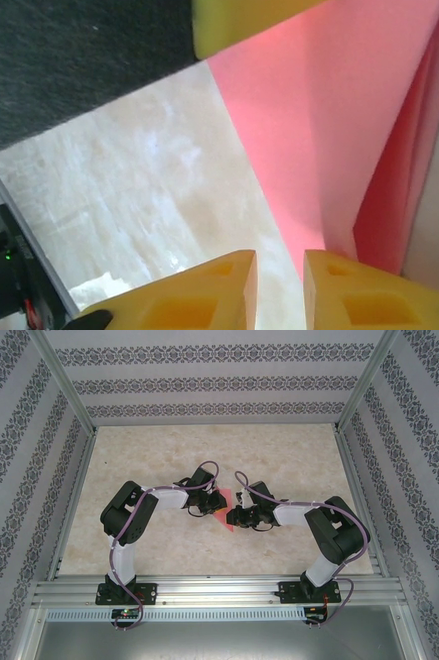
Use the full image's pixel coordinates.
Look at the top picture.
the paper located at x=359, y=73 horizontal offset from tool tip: 17 millimeters to the right.
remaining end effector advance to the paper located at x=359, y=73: 14 millimeters.
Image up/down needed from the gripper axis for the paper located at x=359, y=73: Up.
